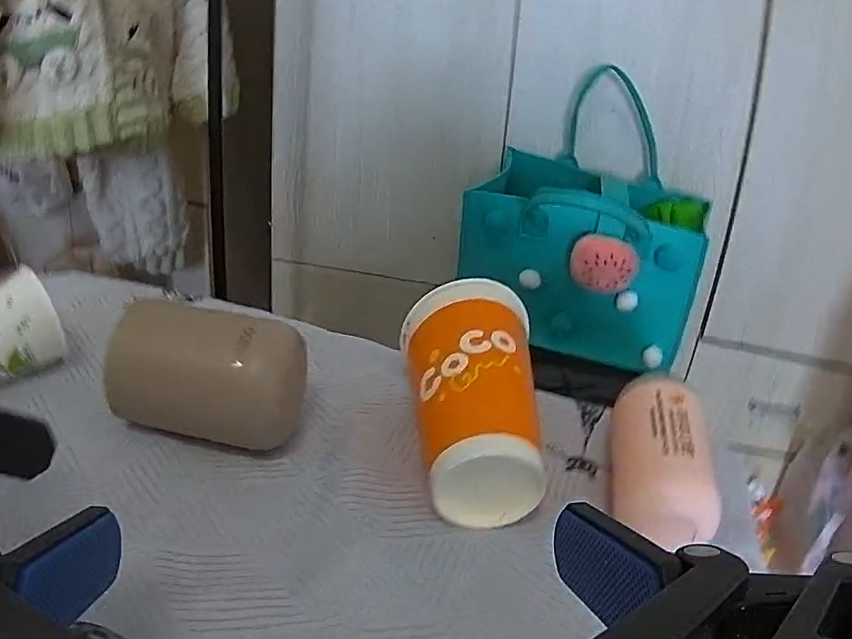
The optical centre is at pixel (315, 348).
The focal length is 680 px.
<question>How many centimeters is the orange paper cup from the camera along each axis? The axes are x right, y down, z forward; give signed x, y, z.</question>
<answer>(7.4, -1.2, 37.0)</answer>
